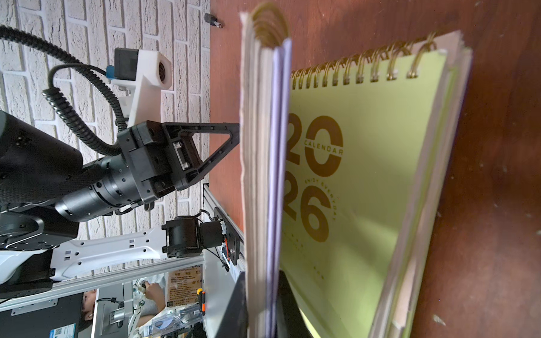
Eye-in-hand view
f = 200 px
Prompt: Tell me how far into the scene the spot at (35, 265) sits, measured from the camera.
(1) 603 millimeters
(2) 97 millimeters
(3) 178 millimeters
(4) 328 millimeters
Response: 4

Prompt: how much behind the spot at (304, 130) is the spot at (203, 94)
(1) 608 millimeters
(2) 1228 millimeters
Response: 1

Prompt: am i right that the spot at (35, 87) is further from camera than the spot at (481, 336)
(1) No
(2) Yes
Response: 2

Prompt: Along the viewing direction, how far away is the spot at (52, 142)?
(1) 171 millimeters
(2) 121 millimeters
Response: 1

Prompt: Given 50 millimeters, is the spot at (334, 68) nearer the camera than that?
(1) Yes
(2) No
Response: 2

